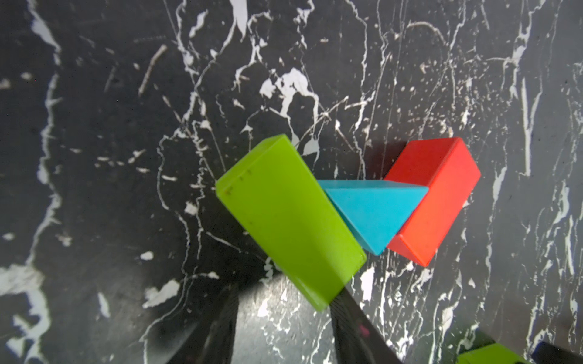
Using the camera on the wrist, should the hand be nudged up or down to point right at the teal triangle at (375, 214)? Tell me briefly. Up, as the camera sees it.
In the tool frame, what's the up-or-down component of the offset to the red bar at (435, 201) from the tool axis (cm)? Tell me briefly. Looks like 3.6 cm up.
In this picture, the red bar at (435, 201) is left of the gripper or right? Tell me briefly. Right, judging by the image.
The teal triangle at (375, 214) sits on which side of the fingers, left or right? Tell me briefly. The teal triangle at (375, 214)? right.
I want to touch the green bar at (288, 220). How should I move, in my own frame (cm)? Reply in plain English. Looks like 0.1 cm to the right, 4.6 cm up and 0.8 cm back.
How much approach distance remains between the fingertips and the teal triangle at (375, 214) (cm)? Tell me briefly. 0.5 cm or so.
Robot, how far forward along the gripper's pointing direction is the red bar at (435, 201) from your fingertips (cm)? Tell me briefly. Estimated 1.8 cm.
